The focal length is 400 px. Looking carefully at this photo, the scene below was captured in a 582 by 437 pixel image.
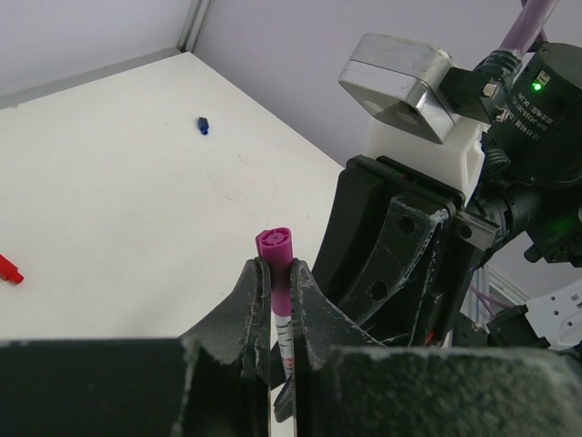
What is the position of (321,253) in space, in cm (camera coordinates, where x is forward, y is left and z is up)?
(19.6, -1.5, -1.7)

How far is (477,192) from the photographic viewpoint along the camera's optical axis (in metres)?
0.212

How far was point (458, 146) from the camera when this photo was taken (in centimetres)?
16.1

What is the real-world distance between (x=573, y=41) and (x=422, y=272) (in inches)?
25.61

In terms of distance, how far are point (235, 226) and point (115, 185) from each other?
0.165 meters

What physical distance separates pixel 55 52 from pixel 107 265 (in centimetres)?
34.4

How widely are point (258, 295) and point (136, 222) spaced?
41.7cm

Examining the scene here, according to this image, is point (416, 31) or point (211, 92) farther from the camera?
point (211, 92)

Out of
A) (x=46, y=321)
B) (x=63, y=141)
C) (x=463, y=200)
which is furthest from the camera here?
(x=63, y=141)

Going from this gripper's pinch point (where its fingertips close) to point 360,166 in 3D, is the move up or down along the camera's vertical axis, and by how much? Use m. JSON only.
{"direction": "up", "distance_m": 0.045}

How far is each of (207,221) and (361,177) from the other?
1.275 feet

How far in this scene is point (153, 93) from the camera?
669 millimetres

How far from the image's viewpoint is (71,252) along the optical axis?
41.9 centimetres

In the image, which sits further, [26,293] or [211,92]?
[211,92]

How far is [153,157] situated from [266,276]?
495 mm

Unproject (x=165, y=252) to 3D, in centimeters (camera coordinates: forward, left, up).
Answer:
(47.7, 15.1, -4.1)

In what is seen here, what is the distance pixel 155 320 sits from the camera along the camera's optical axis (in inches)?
16.38

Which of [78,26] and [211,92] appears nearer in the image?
[78,26]

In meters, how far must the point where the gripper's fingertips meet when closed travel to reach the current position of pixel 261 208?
0.467

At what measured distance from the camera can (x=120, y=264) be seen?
43.8 cm

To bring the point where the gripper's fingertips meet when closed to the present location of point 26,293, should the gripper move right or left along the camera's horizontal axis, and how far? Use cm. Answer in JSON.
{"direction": "left", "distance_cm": 25.0}

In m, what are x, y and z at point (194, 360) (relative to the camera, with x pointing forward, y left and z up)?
(0.033, 0.008, -0.012)

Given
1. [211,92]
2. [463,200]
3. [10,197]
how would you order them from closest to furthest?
[463,200]
[10,197]
[211,92]

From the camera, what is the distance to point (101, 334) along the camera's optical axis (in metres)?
0.381

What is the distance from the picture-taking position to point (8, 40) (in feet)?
1.572

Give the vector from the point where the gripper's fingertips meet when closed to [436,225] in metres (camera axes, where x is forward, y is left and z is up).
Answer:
(0.009, -0.061, 0.017)

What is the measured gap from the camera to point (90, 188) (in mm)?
482
